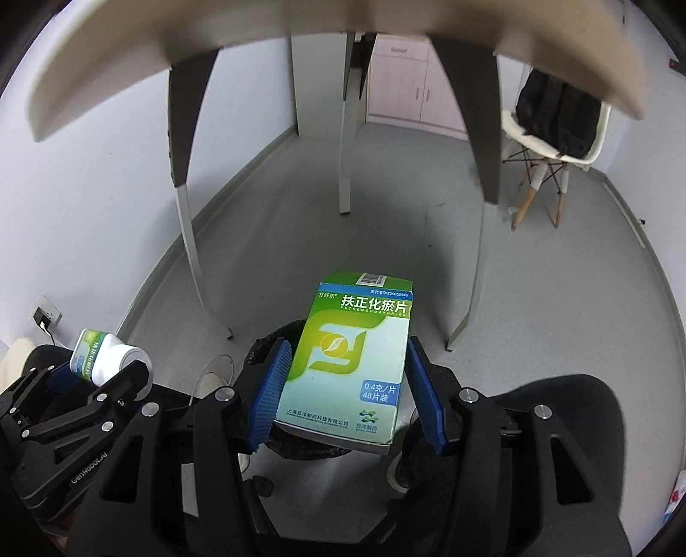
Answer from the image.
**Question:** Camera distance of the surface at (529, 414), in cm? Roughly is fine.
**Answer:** About 6 centimetres

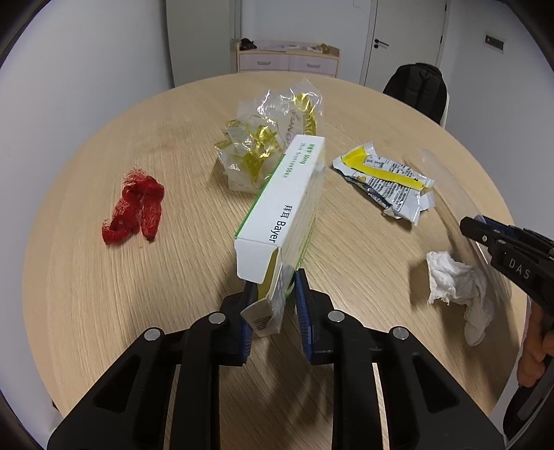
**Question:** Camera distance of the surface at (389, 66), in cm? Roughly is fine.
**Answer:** About 145 centimetres

